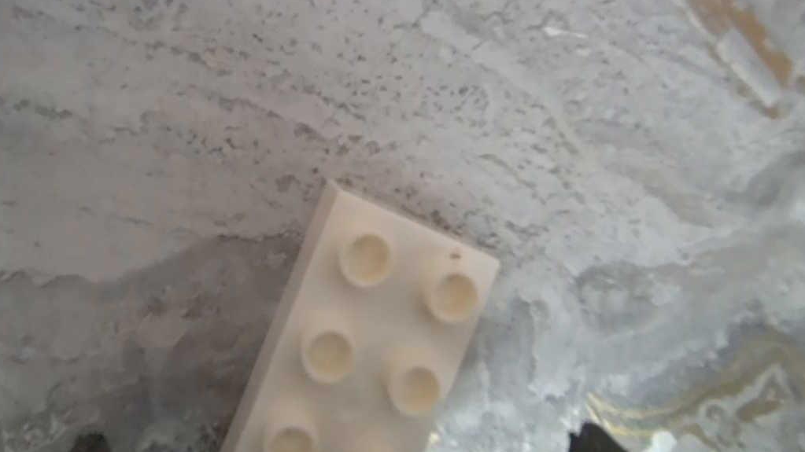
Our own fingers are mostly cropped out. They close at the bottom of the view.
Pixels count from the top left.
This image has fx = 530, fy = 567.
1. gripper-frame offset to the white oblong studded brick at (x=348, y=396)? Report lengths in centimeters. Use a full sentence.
The hand-frame displacement from the fingertips to the white oblong studded brick at (x=348, y=396) is 0.1 centimetres to the right, 1.1 centimetres up and 0.1 centimetres forward.
